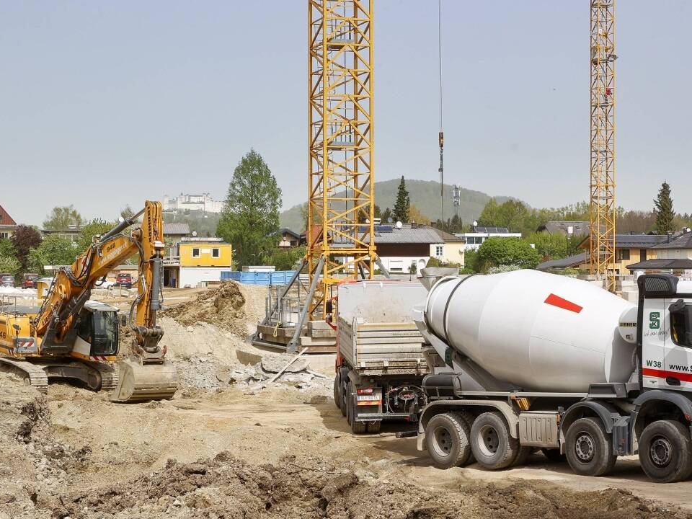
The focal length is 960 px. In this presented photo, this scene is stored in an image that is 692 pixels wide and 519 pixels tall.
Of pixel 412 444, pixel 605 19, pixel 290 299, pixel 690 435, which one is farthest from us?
pixel 605 19

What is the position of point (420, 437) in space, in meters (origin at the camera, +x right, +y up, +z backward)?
(1.34, -3.21, -17.31)

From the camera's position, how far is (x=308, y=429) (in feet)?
69.9

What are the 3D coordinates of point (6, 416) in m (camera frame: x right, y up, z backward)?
(-6.31, -2.92, -18.29)

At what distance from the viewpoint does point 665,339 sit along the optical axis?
13902 mm

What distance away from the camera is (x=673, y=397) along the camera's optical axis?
44.7ft

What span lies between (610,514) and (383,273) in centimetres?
3358

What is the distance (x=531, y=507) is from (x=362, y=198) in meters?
30.4

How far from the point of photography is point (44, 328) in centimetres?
2667

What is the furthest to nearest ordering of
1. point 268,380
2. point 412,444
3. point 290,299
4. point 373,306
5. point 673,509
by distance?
point 290,299, point 268,380, point 373,306, point 412,444, point 673,509

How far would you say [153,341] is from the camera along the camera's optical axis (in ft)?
75.9

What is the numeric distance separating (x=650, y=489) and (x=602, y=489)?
0.65 m

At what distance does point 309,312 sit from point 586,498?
2901 centimetres

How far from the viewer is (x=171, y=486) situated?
13.4 m

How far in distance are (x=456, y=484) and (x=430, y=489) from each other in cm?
95

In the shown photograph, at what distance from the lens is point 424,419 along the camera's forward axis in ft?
56.9

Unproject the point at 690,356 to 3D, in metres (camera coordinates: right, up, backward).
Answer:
(4.92, -1.39, -13.59)

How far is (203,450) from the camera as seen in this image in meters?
18.6

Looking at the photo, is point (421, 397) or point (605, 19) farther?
point (605, 19)

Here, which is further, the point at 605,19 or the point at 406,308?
the point at 605,19

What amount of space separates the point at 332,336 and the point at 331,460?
19825 millimetres

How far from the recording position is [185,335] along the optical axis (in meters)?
37.5

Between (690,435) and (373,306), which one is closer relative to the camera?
(690,435)
